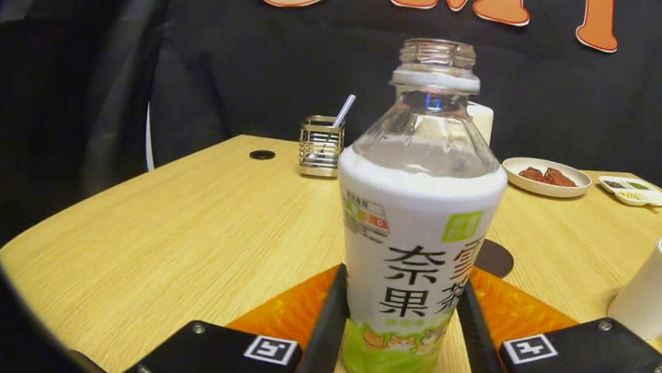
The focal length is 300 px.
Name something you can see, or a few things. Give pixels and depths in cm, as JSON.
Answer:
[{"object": "bottle", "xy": [419, 234], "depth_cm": 8.8}, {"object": "orange coaster", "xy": [520, 308], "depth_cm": 9.4}, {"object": "bench", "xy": [176, 243], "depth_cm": 31.4}]

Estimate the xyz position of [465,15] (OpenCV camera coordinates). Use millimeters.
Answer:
(293, -452, 537)

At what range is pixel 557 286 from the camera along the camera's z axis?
0.232m

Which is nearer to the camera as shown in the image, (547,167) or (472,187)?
(472,187)

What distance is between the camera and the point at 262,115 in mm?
772

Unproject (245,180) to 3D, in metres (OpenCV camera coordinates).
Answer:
(-0.138, -0.007, 0.475)

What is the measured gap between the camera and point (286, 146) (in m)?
0.634

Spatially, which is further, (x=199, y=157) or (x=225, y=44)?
(x=225, y=44)

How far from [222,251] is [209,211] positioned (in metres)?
0.095

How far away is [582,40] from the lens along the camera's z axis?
1.579ft

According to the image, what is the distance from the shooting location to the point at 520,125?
2.015 feet

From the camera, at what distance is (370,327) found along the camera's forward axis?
4.90 inches

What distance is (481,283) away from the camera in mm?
121

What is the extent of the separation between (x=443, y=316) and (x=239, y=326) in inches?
3.34

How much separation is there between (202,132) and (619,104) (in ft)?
4.003

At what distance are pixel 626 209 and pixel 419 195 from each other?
55.1 cm

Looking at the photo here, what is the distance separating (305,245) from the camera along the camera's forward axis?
12.94 inches

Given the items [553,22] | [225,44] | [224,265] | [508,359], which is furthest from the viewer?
[225,44]
